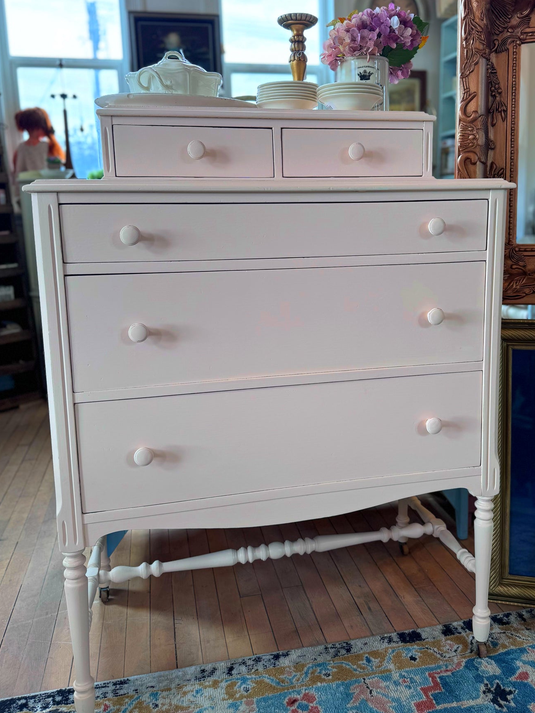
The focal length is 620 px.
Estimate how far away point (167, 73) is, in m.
1.273
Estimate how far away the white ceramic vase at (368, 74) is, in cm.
139.5
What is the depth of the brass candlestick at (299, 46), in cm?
141.4
